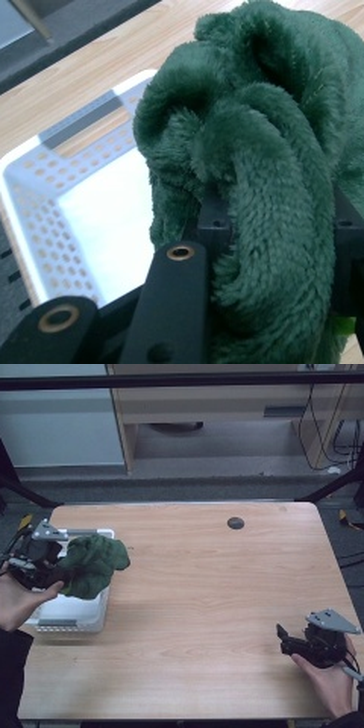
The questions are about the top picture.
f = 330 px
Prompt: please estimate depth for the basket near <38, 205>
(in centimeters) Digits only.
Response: 33.4

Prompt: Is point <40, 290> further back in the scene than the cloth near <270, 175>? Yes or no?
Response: Yes

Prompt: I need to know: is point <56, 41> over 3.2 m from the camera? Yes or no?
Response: No

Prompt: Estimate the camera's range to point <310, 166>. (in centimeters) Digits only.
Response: 7.4

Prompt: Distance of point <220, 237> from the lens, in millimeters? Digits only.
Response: 77

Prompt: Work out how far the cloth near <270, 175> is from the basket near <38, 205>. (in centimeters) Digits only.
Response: 30.5

